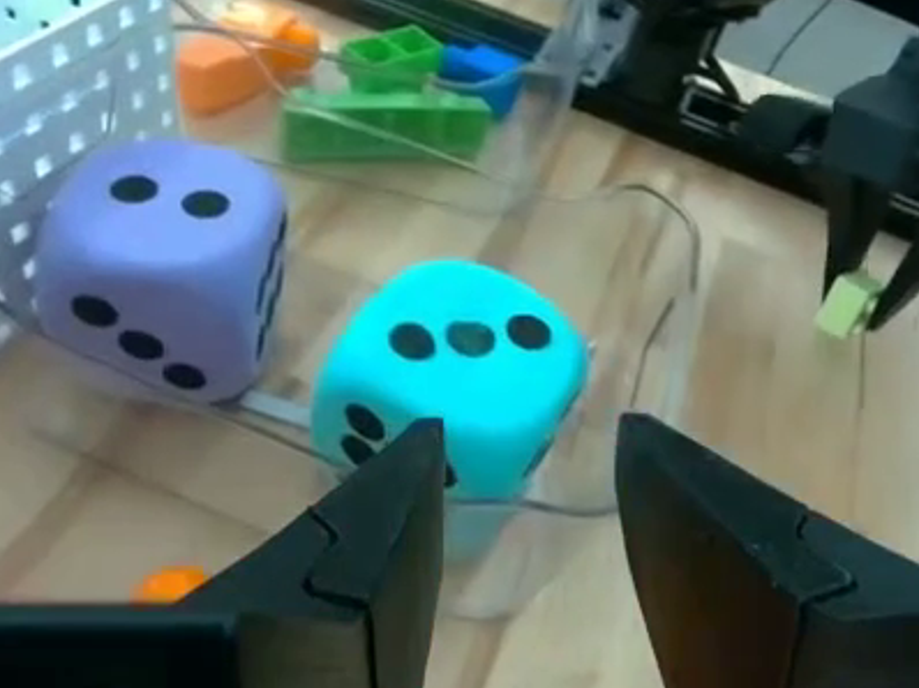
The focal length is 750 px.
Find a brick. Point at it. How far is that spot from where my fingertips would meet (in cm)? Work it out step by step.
Where the fingertips would meet: at (537, 445), depth ~ 11.0 cm
Brick: at (850, 308), depth ~ 40.6 cm
Ahead = object depth - fingertip depth = 40.6 - 11.0 = 29.6 cm
Right of the fingertips ~ 19.8 cm
Down from the fingertips ~ -2.2 cm
Distance = sqrt(ahead**2 + right**2 + down**2) = sqrt(29.6**2 + 19.8**2 + (-2.2)**2) = 35.7 cm
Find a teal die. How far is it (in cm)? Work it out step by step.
Pixel: (451, 375)
Edge pixels: (346, 326), (553, 442)
Size in the image = sqrt((553 - 346)**2 + (442 - 326)**2) = 237 px
Physical size ~ 8.1 cm
Distance = focal length * physical size / size in the image = 750 * 8.1 / 237 = 25.6 cm
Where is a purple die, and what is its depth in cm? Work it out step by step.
Pixel: (162, 259)
Edge pixels: (32, 235), (280, 291)
Size in the image = sqrt((280 - 32)**2 + (291 - 235)**2) = 254 px
Physical size ~ 9.1 cm
Distance = focal length * physical size / size in the image = 750 * 9.1 / 254 = 26.9 cm
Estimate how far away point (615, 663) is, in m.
0.280
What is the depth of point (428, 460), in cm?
8.9
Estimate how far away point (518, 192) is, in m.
0.470
